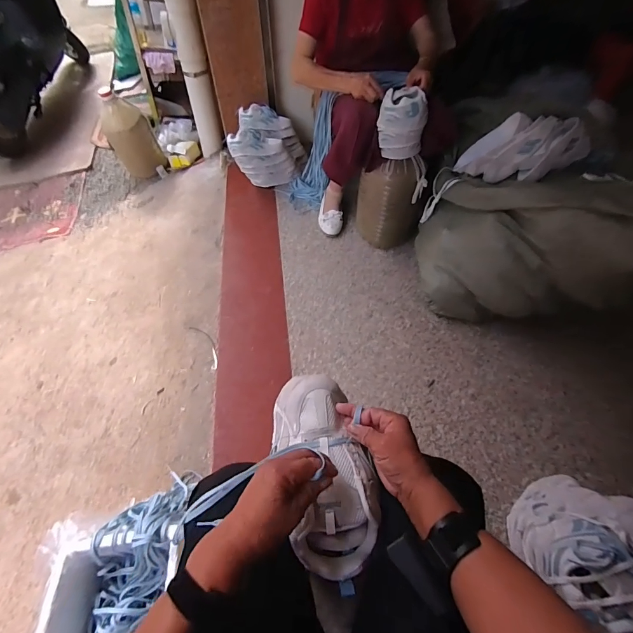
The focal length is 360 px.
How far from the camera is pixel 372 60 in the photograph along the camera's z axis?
1.200m

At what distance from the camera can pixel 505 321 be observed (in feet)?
3.657

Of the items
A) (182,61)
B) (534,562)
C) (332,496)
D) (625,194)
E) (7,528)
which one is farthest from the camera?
(182,61)

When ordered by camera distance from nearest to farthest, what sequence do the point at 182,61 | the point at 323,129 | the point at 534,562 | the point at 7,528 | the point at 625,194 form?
1. the point at 534,562
2. the point at 625,194
3. the point at 7,528
4. the point at 323,129
5. the point at 182,61

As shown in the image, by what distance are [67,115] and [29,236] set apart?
3.169ft

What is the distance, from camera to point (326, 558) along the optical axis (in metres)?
0.445

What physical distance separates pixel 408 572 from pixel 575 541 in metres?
0.388

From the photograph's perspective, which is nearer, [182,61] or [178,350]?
[178,350]

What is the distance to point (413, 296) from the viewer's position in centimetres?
118.2

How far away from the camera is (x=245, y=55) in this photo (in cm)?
146.7

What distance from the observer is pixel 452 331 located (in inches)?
43.51

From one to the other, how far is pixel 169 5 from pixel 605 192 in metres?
1.523

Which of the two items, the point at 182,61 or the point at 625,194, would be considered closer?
the point at 625,194

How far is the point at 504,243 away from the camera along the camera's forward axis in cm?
95.6

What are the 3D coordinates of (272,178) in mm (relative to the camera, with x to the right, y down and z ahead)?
(-181, -571, 1492)

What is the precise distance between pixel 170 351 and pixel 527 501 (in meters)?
1.019

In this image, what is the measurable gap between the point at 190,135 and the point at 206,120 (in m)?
0.165

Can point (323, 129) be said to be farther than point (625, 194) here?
Yes

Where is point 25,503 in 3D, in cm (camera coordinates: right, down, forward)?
(-73.8, 47.4, 91.3)

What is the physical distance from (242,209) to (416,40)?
825mm

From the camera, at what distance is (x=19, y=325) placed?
1.261 metres

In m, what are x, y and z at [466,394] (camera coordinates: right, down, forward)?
(0.408, 0.214, 0.980)

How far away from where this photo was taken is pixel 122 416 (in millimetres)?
1017
